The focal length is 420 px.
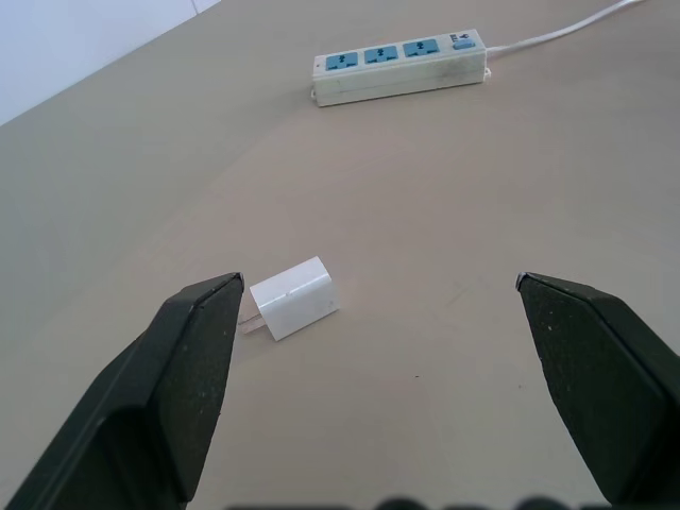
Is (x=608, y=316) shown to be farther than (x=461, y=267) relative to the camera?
No

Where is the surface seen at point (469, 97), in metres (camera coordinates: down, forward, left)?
(-0.157, 0.415, -0.128)

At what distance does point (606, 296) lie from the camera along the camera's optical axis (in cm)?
7.7

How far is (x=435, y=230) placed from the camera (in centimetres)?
30.4

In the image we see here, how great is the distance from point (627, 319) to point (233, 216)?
1.059ft

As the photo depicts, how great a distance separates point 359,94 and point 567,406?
0.41 meters

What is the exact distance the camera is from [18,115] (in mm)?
605

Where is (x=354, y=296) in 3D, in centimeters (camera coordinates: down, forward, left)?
(2.7, 27.7, -0.9)

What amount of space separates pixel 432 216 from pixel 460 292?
7.3cm

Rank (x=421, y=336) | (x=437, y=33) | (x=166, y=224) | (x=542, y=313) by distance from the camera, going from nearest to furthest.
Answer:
(x=542, y=313)
(x=421, y=336)
(x=166, y=224)
(x=437, y=33)

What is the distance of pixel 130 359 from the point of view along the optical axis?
64 mm

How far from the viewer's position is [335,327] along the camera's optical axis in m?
0.26

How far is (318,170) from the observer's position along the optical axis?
381 mm

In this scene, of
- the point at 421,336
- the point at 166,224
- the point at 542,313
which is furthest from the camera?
the point at 166,224

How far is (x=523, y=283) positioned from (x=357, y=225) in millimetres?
224

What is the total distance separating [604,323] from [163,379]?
0.07 m

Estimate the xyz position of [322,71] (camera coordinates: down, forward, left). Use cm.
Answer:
(-19.0, 43.3, 1.8)

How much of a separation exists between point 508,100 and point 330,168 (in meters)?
0.18

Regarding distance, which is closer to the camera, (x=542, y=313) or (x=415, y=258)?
(x=542, y=313)

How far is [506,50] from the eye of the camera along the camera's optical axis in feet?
1.50

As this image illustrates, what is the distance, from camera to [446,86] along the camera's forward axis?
430 millimetres

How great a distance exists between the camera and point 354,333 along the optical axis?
258 millimetres

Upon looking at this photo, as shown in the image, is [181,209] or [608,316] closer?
[608,316]
